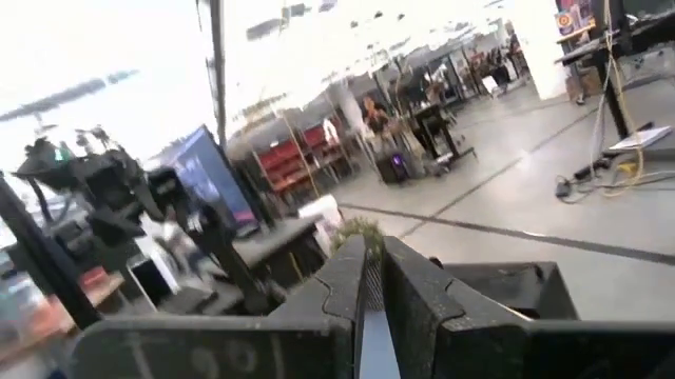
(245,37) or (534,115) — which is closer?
(245,37)

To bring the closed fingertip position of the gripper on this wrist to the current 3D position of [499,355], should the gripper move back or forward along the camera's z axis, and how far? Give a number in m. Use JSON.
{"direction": "back", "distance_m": 0.067}

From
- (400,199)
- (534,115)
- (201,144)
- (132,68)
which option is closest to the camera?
(201,144)

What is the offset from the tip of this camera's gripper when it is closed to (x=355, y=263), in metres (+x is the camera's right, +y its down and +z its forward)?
(-0.007, -0.001, -0.026)

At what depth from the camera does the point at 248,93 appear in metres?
5.113

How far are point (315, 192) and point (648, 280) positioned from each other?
14.285ft

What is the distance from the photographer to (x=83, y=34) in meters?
2.937

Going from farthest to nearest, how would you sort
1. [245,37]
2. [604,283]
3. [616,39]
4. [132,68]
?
[245,37] > [132,68] > [616,39] > [604,283]

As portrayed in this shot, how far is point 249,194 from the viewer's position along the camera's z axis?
1.308 metres

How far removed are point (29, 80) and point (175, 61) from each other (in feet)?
4.104

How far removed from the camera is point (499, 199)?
3.312 metres

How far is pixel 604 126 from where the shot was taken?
10.897 ft

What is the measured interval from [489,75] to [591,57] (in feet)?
9.879

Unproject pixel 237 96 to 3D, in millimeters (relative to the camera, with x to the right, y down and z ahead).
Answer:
(-1542, -1411, 5044)

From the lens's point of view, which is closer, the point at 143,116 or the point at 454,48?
the point at 143,116

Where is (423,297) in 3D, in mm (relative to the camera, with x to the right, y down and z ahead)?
(16, 21, 68)

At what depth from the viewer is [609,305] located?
5.280 ft

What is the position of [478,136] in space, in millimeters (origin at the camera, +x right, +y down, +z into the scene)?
(2191, -891, 5491)

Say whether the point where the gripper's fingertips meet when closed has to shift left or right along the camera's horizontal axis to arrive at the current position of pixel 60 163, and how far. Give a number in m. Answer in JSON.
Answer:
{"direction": "left", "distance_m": 0.438}

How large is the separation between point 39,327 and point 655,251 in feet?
11.164

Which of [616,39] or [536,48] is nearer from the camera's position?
[616,39]

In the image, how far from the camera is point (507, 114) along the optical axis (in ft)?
18.989

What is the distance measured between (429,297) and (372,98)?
5572 mm

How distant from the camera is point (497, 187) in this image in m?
3.603

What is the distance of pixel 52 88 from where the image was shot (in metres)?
3.226

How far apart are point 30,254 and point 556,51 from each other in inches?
243.17

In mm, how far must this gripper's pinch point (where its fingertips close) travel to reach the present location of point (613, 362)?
76
